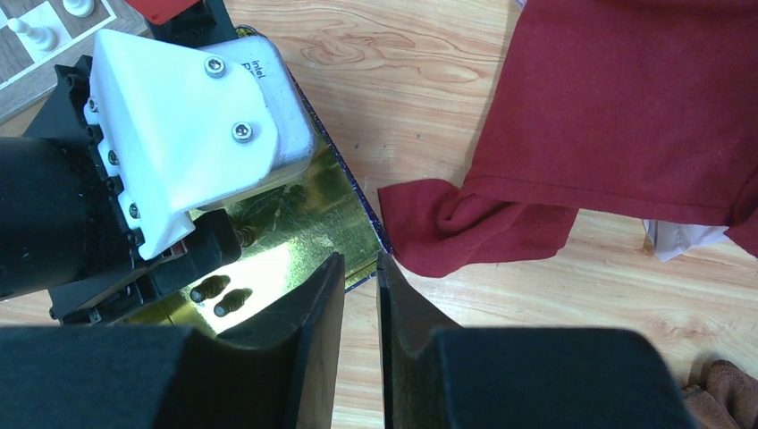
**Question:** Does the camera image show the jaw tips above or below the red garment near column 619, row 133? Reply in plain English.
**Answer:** The jaw tips appear below the red garment near column 619, row 133 in the camera image.

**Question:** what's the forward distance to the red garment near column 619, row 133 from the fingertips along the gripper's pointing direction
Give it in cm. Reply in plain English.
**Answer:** The fingertips would draw even with the red garment near column 619, row 133 after a forward move of 9.2cm.

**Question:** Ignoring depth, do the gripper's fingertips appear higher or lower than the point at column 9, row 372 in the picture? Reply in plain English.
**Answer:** The gripper's fingertips are higher in the picture.

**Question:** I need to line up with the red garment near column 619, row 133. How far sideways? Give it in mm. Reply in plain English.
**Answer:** Compared with the fingertips, the red garment near column 619, row 133 sits off to the side by 143mm right.

